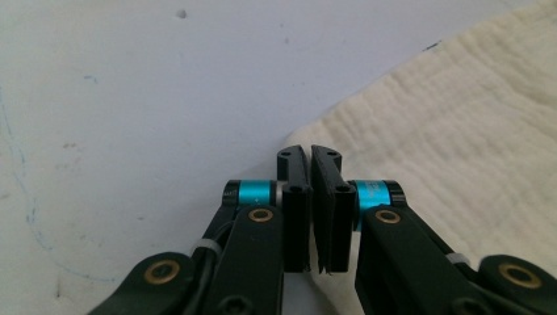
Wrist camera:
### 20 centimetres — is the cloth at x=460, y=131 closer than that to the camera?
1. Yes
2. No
1

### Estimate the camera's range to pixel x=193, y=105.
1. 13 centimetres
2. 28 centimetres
1

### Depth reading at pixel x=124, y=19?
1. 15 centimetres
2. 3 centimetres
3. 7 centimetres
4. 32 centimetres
1

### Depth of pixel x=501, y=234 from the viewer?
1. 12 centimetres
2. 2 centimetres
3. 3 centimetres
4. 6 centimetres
1

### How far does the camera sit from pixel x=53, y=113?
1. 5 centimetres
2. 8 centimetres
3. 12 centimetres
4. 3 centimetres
3

